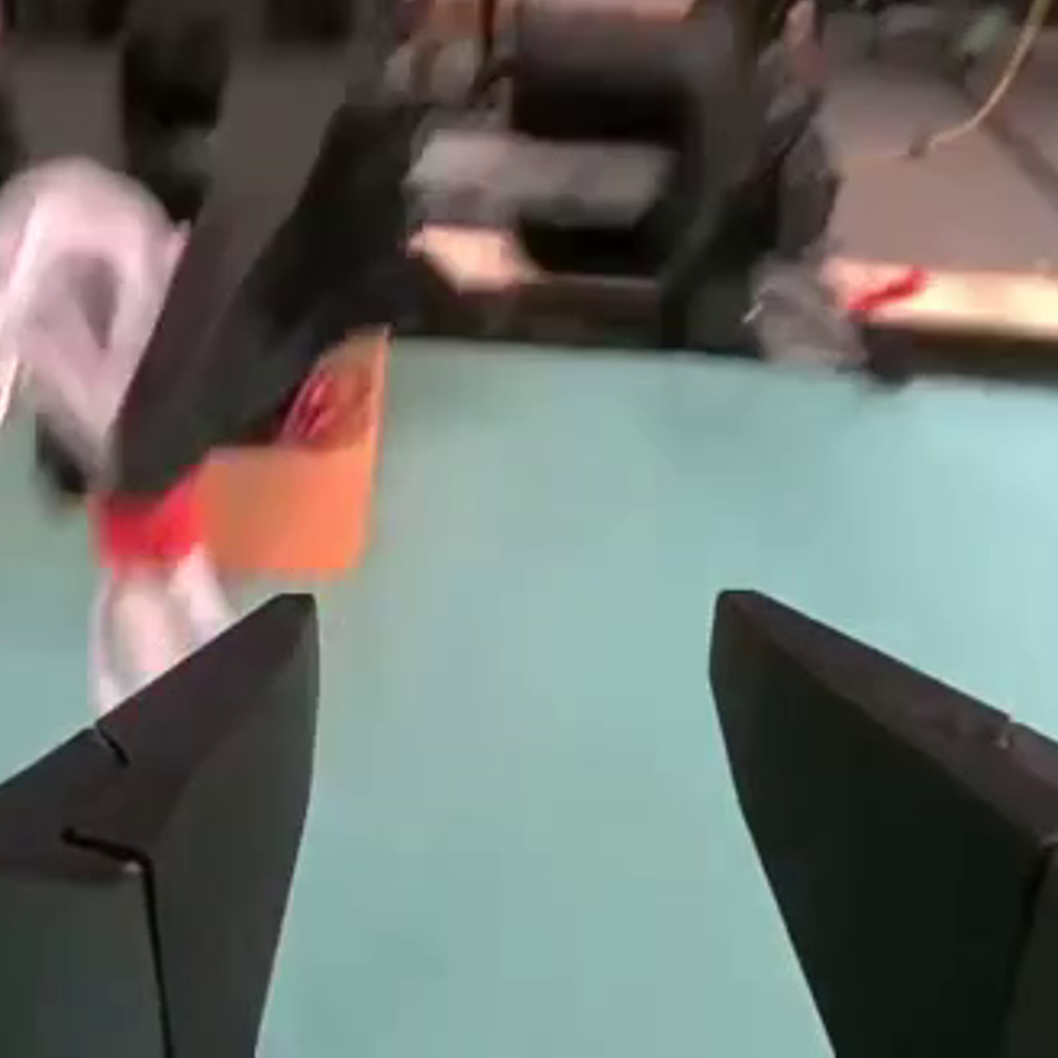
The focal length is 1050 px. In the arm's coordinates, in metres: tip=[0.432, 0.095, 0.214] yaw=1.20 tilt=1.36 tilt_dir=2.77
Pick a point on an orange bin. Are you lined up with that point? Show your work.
Orange bin: pixel (288, 491)
Where the gripper would land if it went straight down: below the image
Gap right in the image ~ -0.069 m
Gap up in the image ~ 0.263 m
Image right, in the arm's axes = (cos(yaw), sin(yaw)) = (cos(1.20), sin(1.20)) = (0.362, 0.932)
Image up, in the arm's axes = (-sin(yaw), cos(yaw)) = (-0.932, 0.362)
Move = gap right * image right + gap up * image up = -0.069 * (0.362, 0.932) + 0.263 * (-0.932, 0.362) = (-0.270, 0.031) m
Goal = tip + move = (0.432, 0.095) + (-0.270, 0.031) = (0.162, 0.126) m
Length of the move = sqrt((-0.270)**2 + 0.031**2) = 0.272 m
Lined up (within 0.02 m)? 0.272 >= 0.02, so no
